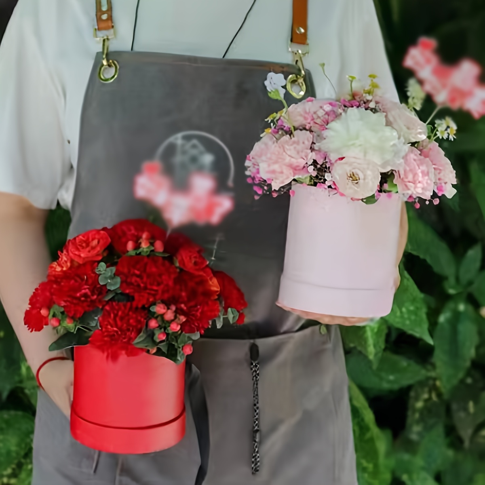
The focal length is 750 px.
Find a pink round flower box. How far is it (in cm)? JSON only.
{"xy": [340, 254], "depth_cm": 85.0}
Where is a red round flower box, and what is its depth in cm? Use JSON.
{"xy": [127, 401], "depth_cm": 80.3}
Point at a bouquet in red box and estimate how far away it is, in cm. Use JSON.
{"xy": [131, 325], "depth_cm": 74.9}
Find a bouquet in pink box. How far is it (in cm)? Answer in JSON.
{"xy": [348, 191], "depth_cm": 78.9}
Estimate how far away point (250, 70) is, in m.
0.932
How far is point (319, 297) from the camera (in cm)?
85.9
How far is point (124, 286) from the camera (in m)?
0.758
